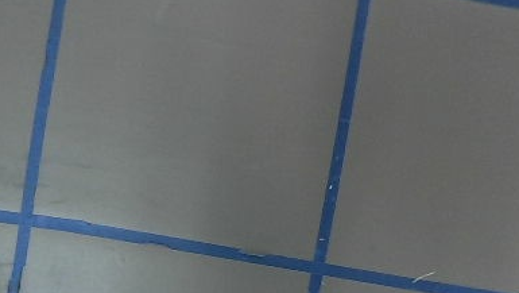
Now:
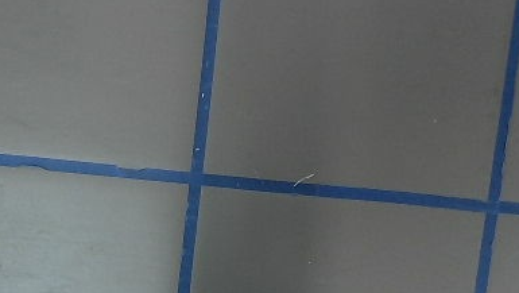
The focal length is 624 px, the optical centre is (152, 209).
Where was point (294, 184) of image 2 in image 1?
[414, 280]
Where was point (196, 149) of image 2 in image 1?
[320, 239]
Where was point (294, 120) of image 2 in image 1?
[418, 217]
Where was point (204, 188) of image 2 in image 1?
[325, 278]
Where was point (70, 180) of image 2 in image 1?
[194, 260]
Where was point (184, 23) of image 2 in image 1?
[317, 115]
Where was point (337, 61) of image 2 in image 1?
[464, 163]
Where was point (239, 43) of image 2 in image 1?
[370, 139]
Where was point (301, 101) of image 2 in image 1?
[426, 200]
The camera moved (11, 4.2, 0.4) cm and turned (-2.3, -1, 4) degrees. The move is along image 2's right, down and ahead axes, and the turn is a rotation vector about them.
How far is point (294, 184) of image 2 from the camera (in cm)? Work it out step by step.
In image 1: (414, 280)
Lens distortion: small
With the camera's turn undone = (414, 280) rotated by (2.3, 1, -4) degrees = (430, 236)
Disparity in x = 430 − 294 = 136 px
Pixels from centre = 430 − 152 = 278 px
Depth = (focal length × move right − pixels from centre × move ahead) ÷ disparity = (624 × 11 − 278 × 0.4) ÷ 136 = (6864 − 111.2) ÷ 136 = 6752.8 ÷ 136 = 49.7 cm
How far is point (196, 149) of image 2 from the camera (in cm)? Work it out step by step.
In image 1: (320, 239)
Lens distortion: small
With the camera's turn undone = (320, 239) rotated by (2.3, 1, -4) degrees = (332, 202)
Disparity in x = 332 − 196 = 136 px
Pixels from centre = 332 − 152 = 180 px
Depth = (focal length × move right − pixels from centre × move ahead) ÷ disparity = (624 × 11 − 180 × 0.4) ÷ 136 = (6864 − 72) ÷ 136 = 6792 ÷ 136 = 49.9 cm
